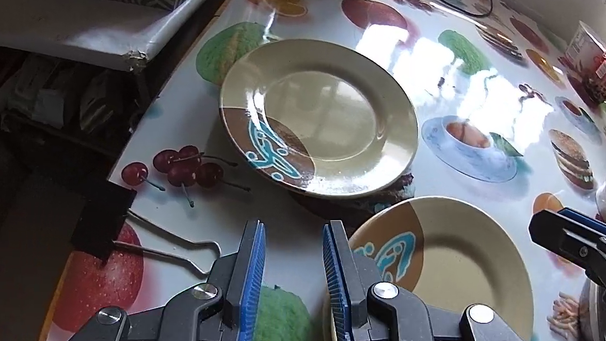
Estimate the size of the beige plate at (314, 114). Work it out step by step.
Real span: about 14.7 cm
Edge pixels: (230, 69), (407, 167)
Span in pixels = sqrt((407 - 230)^2 + (167 - 69)^2) = 202 px
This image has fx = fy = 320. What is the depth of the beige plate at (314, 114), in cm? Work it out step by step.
Depth = focal length * real span / span in pixels = 320 * 14.7 / 202 = 23.3 cm
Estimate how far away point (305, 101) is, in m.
0.239
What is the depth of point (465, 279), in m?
0.181
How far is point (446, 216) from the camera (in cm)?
19.4
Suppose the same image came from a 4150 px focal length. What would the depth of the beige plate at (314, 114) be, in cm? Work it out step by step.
Depth = focal length * real span / span in pixels = 4150 * 14.7 / 202 = 302.0 cm
